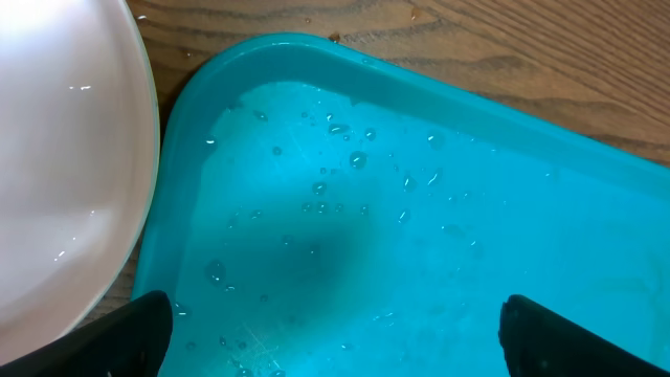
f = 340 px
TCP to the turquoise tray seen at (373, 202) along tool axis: 3.0 inches.
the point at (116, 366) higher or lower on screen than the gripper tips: Lower.
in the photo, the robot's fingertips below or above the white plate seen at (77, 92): Below.
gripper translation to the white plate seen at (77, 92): 3.5 inches left, 2.0 inches up, 1.9 inches forward.
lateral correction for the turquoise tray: 0.7 inches right.
